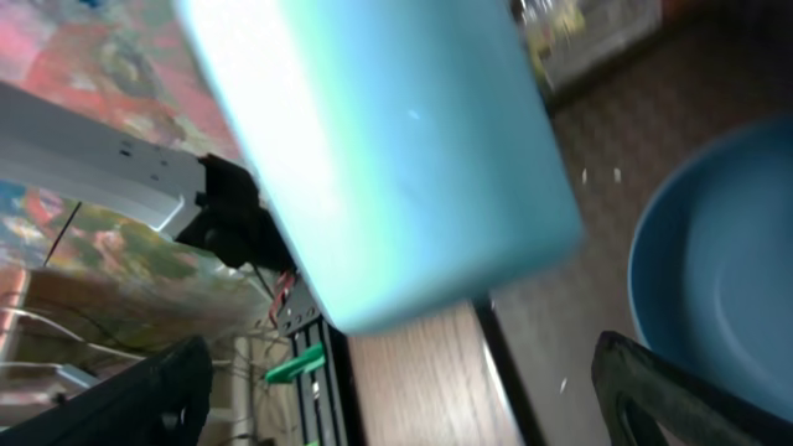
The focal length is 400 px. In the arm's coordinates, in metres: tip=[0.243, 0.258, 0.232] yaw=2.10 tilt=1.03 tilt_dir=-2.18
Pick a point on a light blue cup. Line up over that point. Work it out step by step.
Light blue cup: pixel (381, 100)
Spot straight below the gripper: (595, 403)
Error right in the image ~ 0.027 m (as if seen from straight overhead; perspective puts the point's pixel left of the landing spot)
Error up in the image ~ 0.035 m
Image right, in the arm's axes = (cos(yaw), sin(yaw)) = (cos(2.10), sin(2.10)) = (-0.505, 0.863)
Image up, in the arm's axes = (-sin(yaw), cos(yaw)) = (-0.863, -0.505)
Move = error right * image right + error up * image up = 0.027 * (-0.505, 0.863) + 0.035 * (-0.863, -0.505) = (-0.044, 0.006) m
New position = tip + move = (0.243, 0.258) + (-0.044, 0.006) = (0.199, 0.264) m
Distance to move = sqrt((-0.044)**2 + 0.006**2) = 0.044 m
Lined up before moving (within 0.02 m)? 0.044 >= 0.02, so no
